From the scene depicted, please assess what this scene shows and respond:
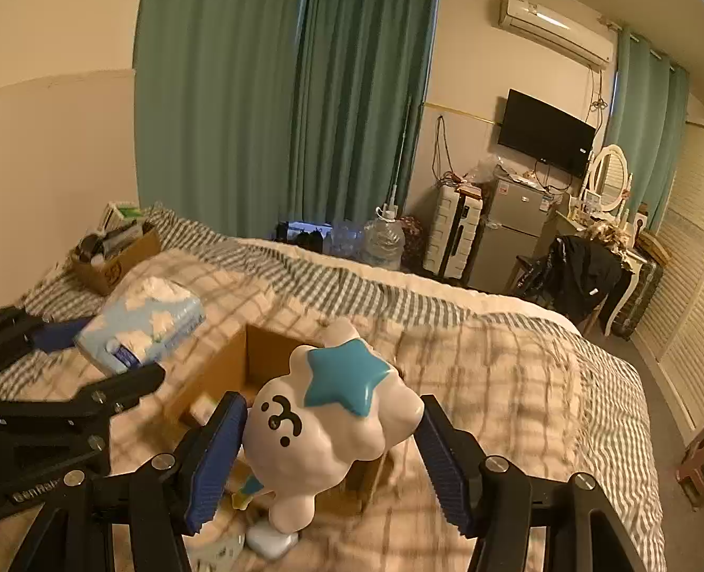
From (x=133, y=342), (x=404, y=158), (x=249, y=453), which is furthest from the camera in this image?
(x=404, y=158)

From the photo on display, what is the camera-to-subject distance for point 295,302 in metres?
0.59

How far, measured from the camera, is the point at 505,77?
1778 mm

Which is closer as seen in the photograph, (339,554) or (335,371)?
(335,371)

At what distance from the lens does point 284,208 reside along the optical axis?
253.4 centimetres

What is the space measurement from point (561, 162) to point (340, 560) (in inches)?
102.09

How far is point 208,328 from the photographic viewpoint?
0.47 m

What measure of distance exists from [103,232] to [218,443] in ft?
2.54

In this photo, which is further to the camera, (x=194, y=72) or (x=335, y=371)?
(x=194, y=72)

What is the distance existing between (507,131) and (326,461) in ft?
8.05

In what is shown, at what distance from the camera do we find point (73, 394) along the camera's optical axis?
282mm

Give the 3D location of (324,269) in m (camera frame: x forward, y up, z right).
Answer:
(0.740, 0.037, -0.062)

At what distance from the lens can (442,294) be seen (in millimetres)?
836

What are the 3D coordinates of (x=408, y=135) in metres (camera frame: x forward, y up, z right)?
(2.195, 1.110, 0.425)

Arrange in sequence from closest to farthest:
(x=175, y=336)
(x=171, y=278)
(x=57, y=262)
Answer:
1. (x=175, y=336)
2. (x=171, y=278)
3. (x=57, y=262)

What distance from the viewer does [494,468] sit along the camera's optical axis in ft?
0.21

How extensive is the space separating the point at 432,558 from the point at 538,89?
2611 millimetres

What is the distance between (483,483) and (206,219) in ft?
5.45

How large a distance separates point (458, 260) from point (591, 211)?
115.7 cm

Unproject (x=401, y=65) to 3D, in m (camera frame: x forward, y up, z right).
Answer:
(1.925, 1.591, 0.374)

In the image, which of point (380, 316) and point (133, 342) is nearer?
point (133, 342)

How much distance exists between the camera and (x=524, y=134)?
190.6 cm

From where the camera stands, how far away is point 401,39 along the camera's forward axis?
72.19 inches
